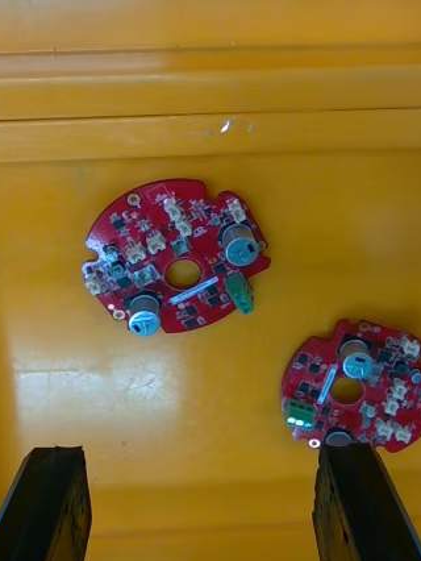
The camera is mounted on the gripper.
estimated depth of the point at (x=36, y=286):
11 inches
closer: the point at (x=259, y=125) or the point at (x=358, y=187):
the point at (x=259, y=125)
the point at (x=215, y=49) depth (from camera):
9 inches
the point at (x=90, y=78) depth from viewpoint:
7 inches
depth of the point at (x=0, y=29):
9 inches
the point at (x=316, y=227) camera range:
11 inches
